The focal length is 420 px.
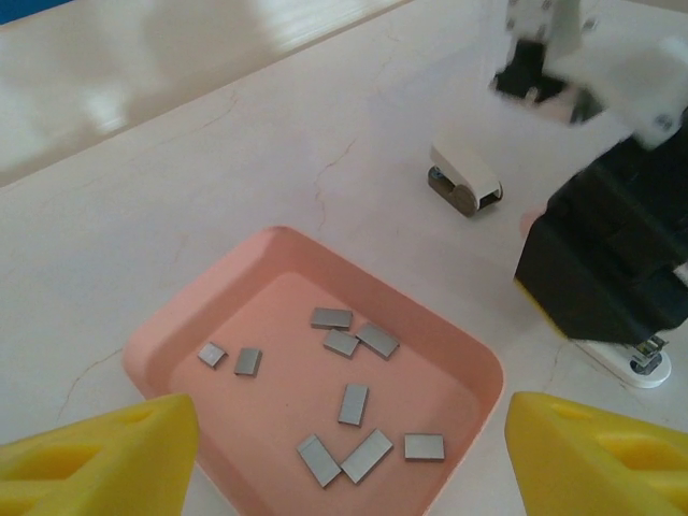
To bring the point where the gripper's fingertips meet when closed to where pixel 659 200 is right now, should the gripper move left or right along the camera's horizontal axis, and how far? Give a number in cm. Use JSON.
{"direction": "right", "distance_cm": 9.8}

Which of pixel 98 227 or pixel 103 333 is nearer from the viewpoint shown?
pixel 103 333

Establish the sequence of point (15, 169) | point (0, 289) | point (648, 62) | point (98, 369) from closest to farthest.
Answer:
point (648, 62), point (98, 369), point (0, 289), point (15, 169)

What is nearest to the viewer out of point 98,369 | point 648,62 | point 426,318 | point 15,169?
point 648,62

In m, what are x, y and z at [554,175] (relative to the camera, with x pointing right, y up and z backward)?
(0.170, 0.066, -0.340)

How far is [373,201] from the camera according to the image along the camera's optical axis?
13.79 inches

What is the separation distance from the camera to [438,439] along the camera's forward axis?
220 mm

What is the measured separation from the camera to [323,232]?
33.6 centimetres

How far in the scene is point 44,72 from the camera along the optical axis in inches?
17.38

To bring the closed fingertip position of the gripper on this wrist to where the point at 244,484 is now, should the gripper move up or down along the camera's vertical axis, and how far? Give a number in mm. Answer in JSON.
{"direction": "down", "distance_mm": 84}

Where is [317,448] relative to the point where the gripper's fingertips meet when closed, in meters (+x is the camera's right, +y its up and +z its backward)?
(-0.016, -0.067, -0.131)

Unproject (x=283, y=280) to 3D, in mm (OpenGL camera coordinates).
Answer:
(-45, -16, -309)

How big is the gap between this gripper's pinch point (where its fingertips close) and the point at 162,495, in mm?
40

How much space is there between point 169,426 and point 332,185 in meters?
0.306

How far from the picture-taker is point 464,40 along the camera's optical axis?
1.682ft

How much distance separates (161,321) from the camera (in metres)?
0.256

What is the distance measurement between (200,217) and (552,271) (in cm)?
29.2

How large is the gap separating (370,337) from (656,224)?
0.548 feet

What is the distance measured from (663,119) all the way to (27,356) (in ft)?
1.268

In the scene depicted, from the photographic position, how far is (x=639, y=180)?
13.6 cm

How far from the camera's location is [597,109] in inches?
6.50

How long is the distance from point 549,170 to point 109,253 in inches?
14.76

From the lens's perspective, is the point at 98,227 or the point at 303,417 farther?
the point at 98,227

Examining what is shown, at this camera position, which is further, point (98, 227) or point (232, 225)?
point (98, 227)

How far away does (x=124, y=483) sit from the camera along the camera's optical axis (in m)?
0.066

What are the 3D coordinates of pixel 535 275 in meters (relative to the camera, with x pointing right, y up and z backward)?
(0.083, -0.008, -0.183)

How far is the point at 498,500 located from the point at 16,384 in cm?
31.0
